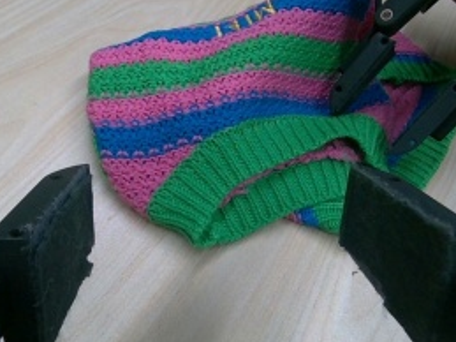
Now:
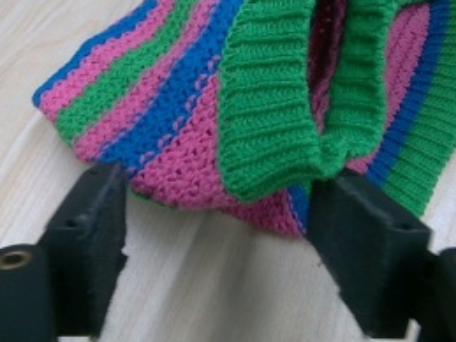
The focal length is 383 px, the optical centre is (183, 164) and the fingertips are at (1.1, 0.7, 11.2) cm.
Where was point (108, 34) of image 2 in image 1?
[166, 33]
